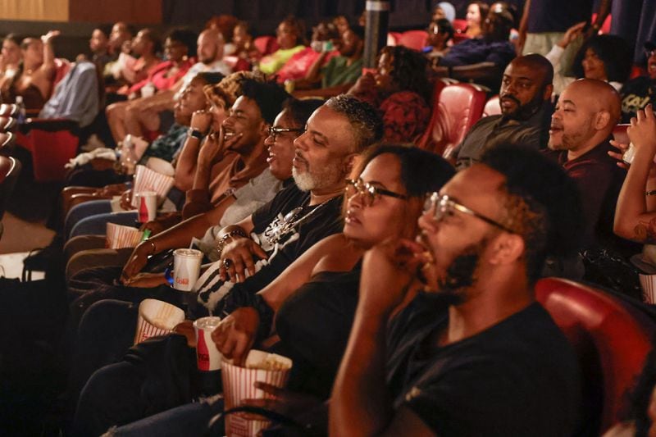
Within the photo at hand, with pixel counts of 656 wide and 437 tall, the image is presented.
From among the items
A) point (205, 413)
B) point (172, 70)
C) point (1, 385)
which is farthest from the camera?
point (172, 70)

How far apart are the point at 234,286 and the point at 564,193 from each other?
115cm

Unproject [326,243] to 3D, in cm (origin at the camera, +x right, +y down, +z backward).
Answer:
(0, 6, -201)

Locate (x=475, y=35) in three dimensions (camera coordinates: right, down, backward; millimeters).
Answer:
(1174, -1459, -6785)

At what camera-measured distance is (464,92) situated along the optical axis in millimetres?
3959

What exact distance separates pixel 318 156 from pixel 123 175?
7.50ft

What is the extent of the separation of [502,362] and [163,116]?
4.79 metres

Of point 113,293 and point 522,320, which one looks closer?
point 522,320

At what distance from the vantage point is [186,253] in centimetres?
253

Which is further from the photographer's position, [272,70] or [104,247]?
[272,70]

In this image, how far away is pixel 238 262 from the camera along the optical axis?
233 centimetres

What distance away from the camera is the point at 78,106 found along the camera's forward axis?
21.3ft

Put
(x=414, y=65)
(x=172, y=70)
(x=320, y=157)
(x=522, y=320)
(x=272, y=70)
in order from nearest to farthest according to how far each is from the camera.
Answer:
1. (x=522, y=320)
2. (x=320, y=157)
3. (x=414, y=65)
4. (x=172, y=70)
5. (x=272, y=70)

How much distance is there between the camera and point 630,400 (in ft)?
4.11

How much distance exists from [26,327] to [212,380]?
1815 millimetres

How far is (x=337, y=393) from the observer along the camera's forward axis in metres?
1.36

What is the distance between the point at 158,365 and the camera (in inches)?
80.3

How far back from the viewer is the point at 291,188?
266cm

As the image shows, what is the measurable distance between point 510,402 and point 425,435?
13 centimetres

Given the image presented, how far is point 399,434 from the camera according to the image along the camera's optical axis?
125cm

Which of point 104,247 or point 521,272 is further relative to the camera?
point 104,247

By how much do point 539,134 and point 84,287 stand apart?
181 cm

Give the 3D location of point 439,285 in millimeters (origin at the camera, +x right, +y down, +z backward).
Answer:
(184, 111, -1406)
